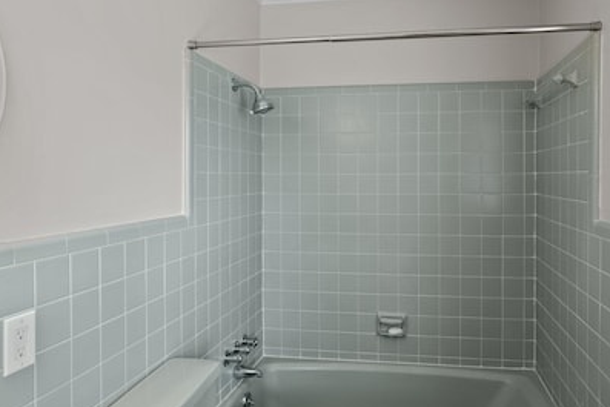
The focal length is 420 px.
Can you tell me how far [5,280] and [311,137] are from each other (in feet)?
5.77

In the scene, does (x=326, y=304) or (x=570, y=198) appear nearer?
(x=570, y=198)

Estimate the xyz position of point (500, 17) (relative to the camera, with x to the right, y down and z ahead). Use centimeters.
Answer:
(111, -106, 221)

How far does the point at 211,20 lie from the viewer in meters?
1.95

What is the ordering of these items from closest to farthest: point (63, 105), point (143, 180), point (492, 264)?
1. point (63, 105)
2. point (143, 180)
3. point (492, 264)

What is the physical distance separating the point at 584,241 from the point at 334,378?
1.57 meters

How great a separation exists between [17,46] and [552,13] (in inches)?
84.4

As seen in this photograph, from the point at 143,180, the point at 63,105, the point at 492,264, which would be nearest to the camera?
the point at 63,105

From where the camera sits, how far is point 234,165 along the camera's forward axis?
2.25 m

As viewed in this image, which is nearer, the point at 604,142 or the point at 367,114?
the point at 604,142

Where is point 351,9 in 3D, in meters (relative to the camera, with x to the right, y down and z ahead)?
(0.28, -1.16, 2.44)

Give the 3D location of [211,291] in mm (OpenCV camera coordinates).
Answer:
(-407, 391, 2017)

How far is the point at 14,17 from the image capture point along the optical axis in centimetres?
105

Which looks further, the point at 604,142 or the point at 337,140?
the point at 337,140

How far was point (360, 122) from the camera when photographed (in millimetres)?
2470

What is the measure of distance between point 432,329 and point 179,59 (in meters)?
1.93

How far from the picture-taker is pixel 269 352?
106 inches

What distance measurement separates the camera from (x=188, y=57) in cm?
176

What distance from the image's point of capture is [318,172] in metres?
2.56

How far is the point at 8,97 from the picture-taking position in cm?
105

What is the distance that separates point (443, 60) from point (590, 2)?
0.95 metres

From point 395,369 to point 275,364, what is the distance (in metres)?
0.69

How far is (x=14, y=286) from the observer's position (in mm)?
1071
